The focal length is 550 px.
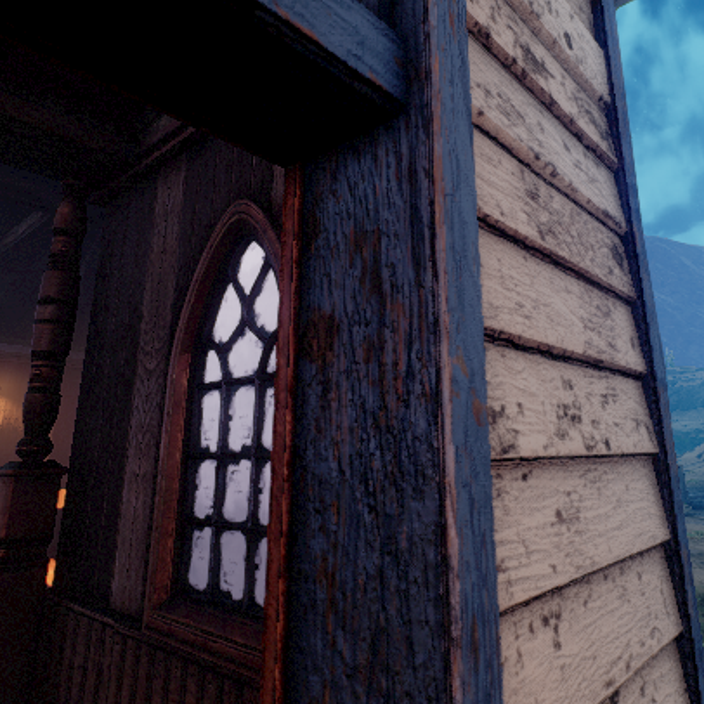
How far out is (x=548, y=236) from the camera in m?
1.16

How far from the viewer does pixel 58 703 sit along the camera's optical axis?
3797 millimetres

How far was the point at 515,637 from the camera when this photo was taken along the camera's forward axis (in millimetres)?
895

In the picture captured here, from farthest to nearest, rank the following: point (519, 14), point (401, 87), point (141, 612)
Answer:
point (141, 612)
point (519, 14)
point (401, 87)

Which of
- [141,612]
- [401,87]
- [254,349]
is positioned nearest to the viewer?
[401,87]

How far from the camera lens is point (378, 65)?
2.31ft

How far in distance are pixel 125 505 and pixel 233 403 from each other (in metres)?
1.69

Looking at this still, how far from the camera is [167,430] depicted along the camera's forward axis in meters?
3.26

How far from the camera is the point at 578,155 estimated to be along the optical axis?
1.40 m

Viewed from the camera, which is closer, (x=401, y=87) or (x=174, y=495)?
(x=401, y=87)

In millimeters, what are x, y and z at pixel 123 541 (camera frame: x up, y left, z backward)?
(-1110, 1344, -3601)

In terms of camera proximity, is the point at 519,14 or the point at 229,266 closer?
the point at 519,14

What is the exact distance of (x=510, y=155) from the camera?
1.12m

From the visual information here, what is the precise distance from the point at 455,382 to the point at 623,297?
1.07 m

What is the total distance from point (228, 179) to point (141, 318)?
1186 mm

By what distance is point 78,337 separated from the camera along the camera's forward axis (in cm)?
1399

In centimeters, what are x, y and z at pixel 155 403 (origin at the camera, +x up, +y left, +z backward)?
(-29, 119, -359)

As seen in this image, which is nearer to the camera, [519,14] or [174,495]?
[519,14]

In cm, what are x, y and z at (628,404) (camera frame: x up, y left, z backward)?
(-13, -72, -139)

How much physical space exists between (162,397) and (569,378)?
2.87 meters

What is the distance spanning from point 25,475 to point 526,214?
3844 mm

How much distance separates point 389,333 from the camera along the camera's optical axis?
707 millimetres

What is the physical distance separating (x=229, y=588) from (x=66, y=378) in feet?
34.5
